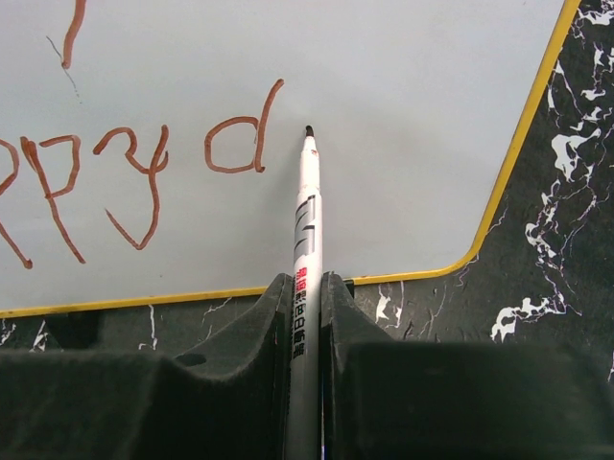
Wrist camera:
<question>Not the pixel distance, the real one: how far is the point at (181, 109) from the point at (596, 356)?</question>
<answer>32.1 cm</answer>
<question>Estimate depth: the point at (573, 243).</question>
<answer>30.5 cm</answer>
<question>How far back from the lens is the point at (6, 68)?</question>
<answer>15.5 cm</answer>
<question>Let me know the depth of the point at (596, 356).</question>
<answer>28.9 cm</answer>
